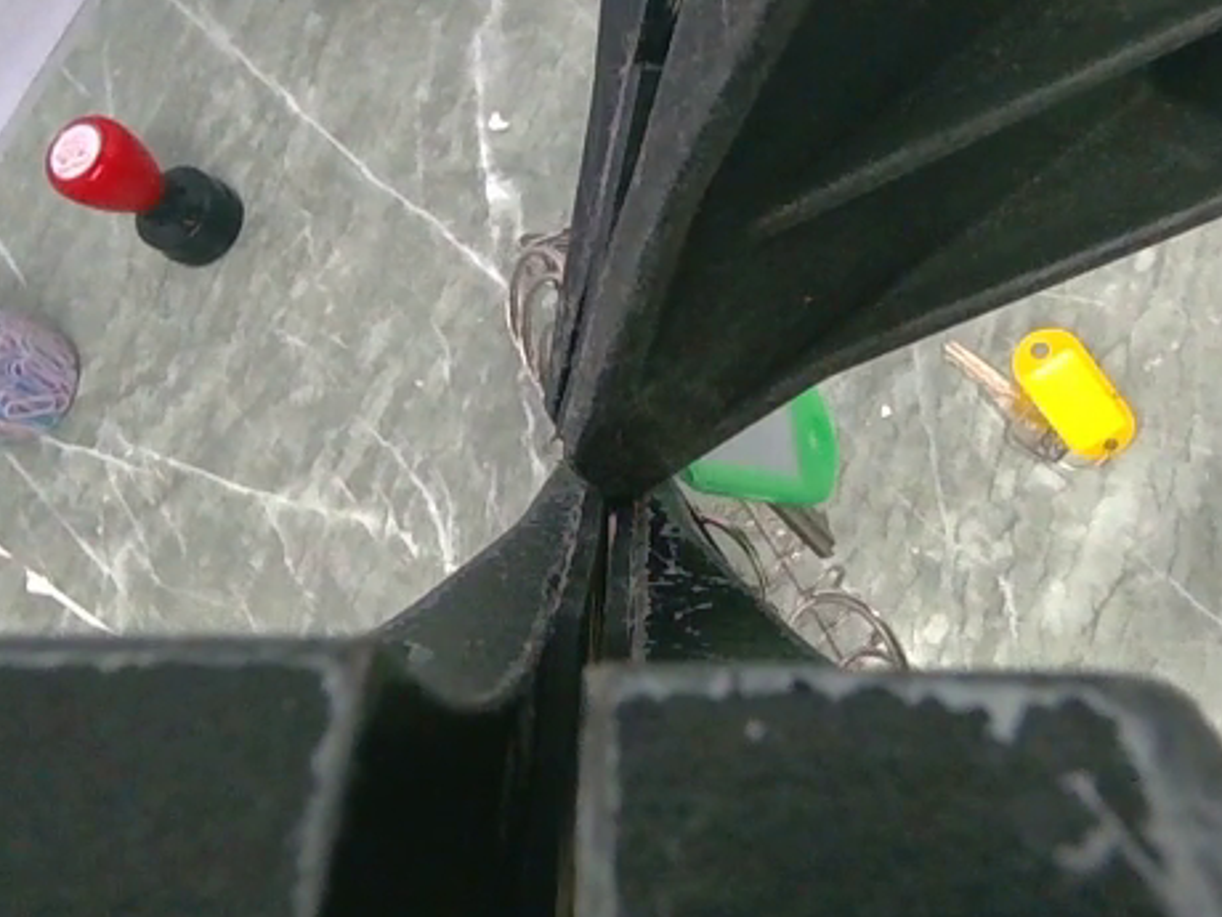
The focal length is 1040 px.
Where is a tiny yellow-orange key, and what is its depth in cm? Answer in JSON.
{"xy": [1055, 370], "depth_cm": 32.3}
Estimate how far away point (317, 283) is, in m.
0.44
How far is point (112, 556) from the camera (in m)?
0.43
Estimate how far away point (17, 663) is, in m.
0.03
